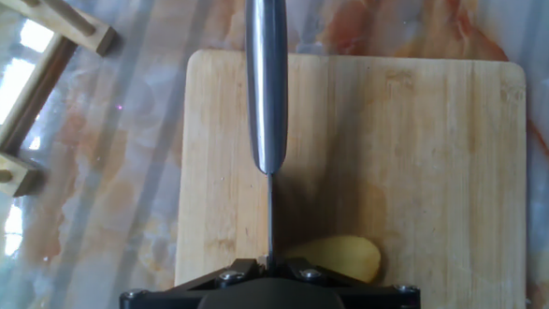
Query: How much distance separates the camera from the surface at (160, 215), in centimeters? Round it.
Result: Maybe 30 cm.
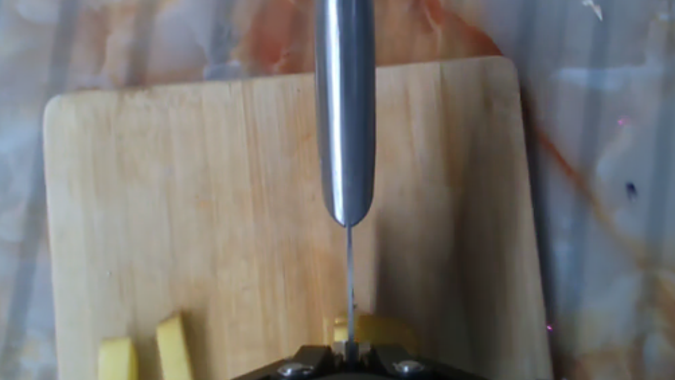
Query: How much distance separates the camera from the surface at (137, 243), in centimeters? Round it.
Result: Maybe 30 cm.
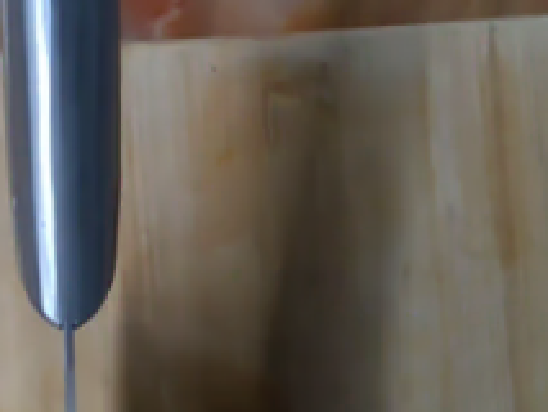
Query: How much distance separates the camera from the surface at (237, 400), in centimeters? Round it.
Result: Maybe 29 cm.
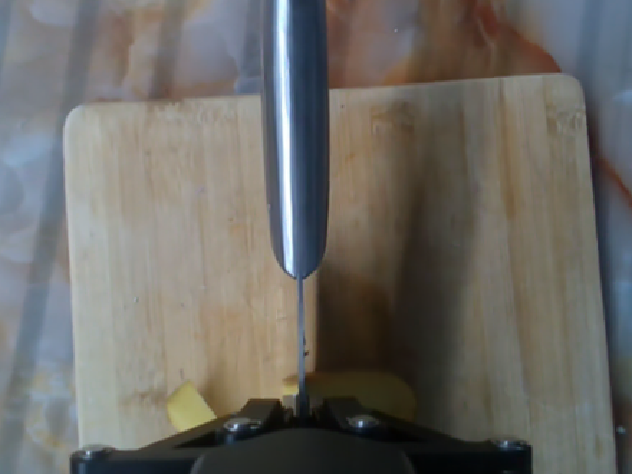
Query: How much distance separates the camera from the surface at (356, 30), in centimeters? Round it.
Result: Maybe 31 cm.
